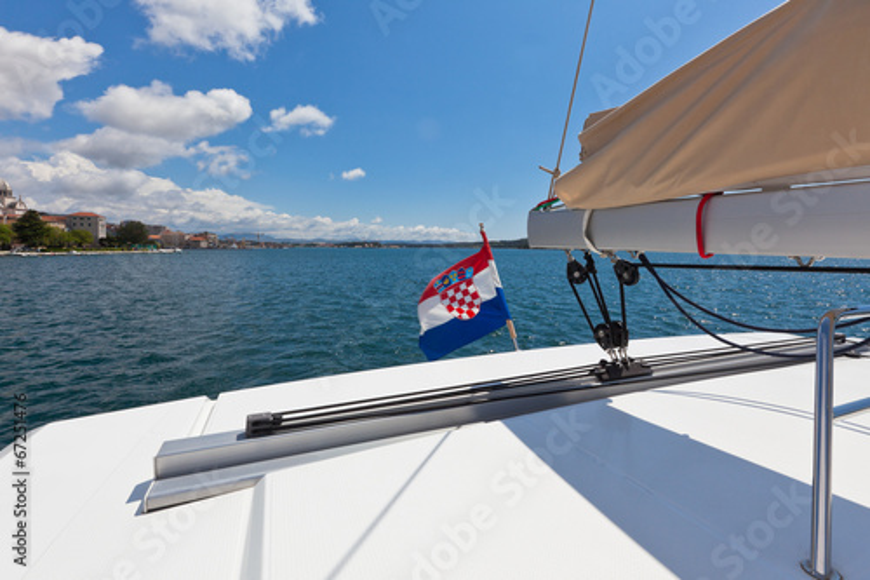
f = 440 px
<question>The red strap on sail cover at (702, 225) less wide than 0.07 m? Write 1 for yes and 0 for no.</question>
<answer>1</answer>
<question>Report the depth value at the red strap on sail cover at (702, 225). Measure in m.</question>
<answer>1.96 m</answer>
